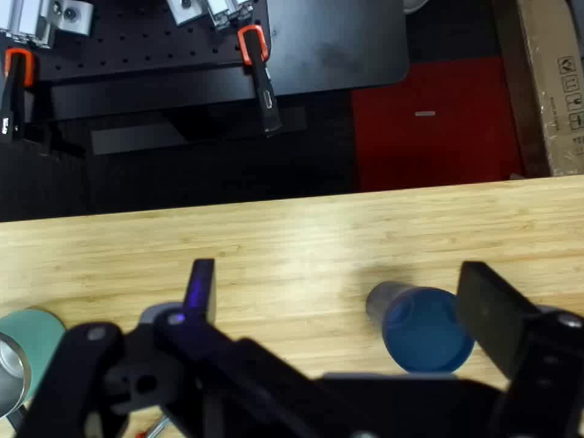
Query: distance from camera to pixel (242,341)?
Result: Around 10 cm.
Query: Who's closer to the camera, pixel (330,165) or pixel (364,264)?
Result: Pixel (364,264).
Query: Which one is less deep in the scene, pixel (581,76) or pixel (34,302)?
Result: Pixel (34,302).
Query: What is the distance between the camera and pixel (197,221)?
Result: Around 53 cm.
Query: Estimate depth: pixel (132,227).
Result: Around 52 cm.
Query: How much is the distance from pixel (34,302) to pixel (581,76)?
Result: Around 147 cm.
